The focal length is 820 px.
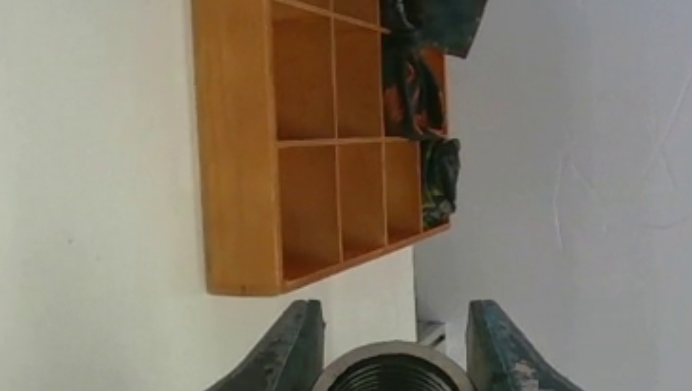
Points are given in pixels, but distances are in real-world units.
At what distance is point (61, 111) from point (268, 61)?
4.91 inches

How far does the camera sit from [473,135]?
0.88 metres

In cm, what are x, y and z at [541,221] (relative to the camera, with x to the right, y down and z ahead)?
(20.8, 2.7, 85.6)

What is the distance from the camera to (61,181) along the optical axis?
1.273 feet

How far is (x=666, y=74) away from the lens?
2.603 ft

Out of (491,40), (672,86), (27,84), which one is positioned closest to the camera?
(27,84)

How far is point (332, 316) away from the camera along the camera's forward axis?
654mm

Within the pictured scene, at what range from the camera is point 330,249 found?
1.808ft

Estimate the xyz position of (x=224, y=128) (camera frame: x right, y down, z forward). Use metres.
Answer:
(-0.069, -0.039, 0.482)

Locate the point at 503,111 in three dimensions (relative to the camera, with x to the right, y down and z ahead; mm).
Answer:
(168, -89, 860)

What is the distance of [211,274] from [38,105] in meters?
0.15

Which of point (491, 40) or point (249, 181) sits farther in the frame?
point (491, 40)

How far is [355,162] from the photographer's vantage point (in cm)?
59.9

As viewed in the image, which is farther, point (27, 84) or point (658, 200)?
point (658, 200)

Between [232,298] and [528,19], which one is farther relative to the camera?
[528,19]

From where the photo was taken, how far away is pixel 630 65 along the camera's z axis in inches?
31.70

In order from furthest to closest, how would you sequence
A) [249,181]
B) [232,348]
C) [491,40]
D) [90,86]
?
[491,40] → [232,348] → [249,181] → [90,86]

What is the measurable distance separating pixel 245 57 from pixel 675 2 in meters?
0.50

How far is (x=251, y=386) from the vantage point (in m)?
0.10

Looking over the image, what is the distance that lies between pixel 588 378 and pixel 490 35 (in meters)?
0.38

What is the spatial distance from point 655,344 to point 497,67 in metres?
0.33

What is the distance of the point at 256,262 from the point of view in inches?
18.89

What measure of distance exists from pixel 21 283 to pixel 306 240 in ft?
0.72
